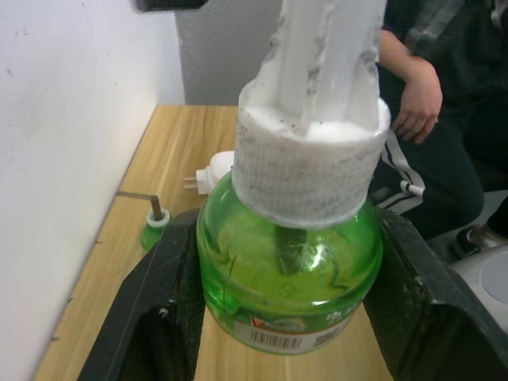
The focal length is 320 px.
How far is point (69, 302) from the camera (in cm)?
27.8
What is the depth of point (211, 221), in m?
0.067
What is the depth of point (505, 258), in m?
0.314
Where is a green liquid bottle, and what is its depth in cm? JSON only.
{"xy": [282, 287], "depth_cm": 6.1}
